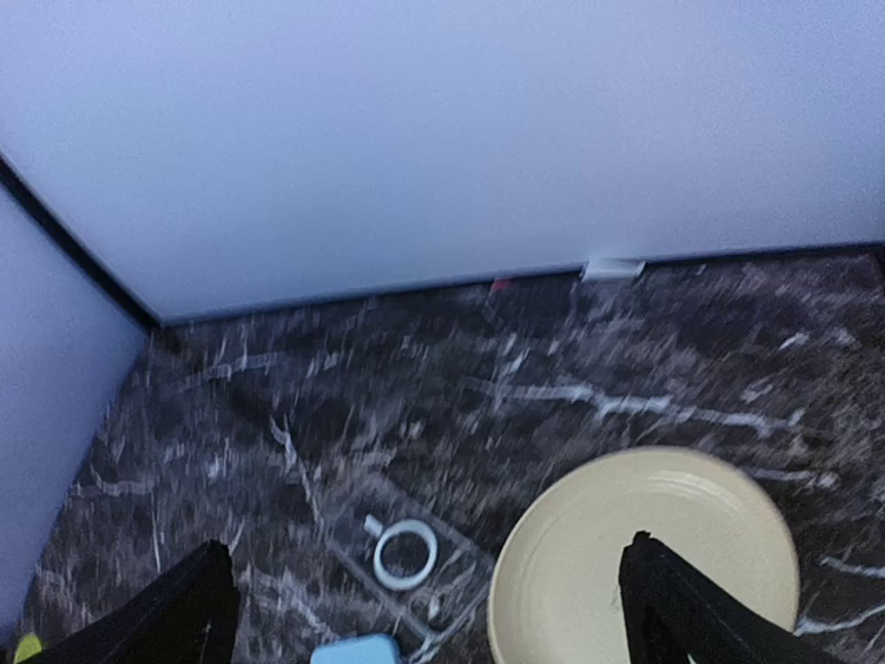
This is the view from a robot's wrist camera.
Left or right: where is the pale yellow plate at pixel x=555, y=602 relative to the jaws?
right
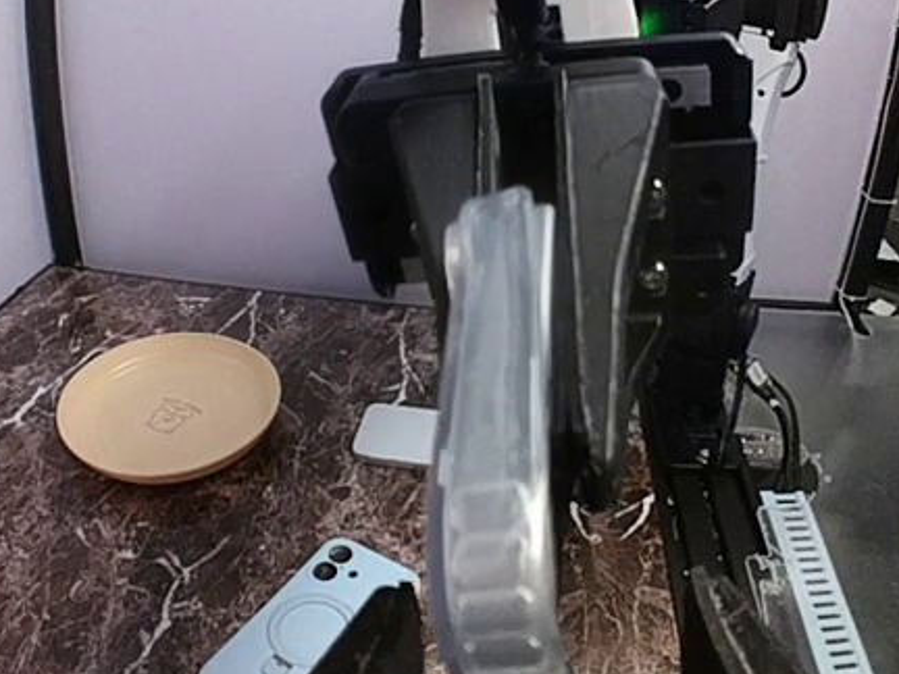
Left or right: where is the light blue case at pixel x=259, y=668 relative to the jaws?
left
